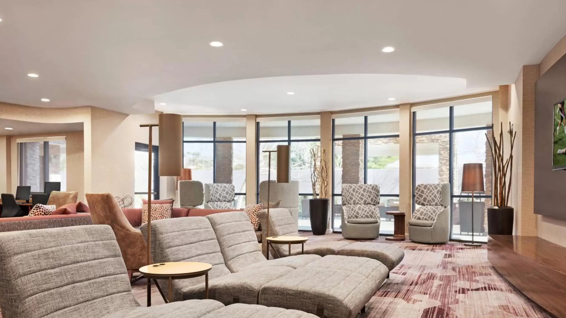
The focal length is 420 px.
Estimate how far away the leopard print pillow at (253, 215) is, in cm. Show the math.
Endpoints: (255, 204), (255, 230)
Actual size ≈ 35.9 cm
Size in pixels = 230 - 204 = 26 px
Distance = focal length * actual size / size in pixels = 420 * 35.9 / 26 = 579.9 cm
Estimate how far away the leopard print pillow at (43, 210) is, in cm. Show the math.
Endpoints: (29, 211), (56, 209)
Actual size ≈ 36.4 cm
Size in pixels = sqrt((56 - 29)^2 + (211 - 209)^2) = 27 px
Distance = focal length * actual size / size in pixels = 420 * 36.4 / 27 = 566.2 cm
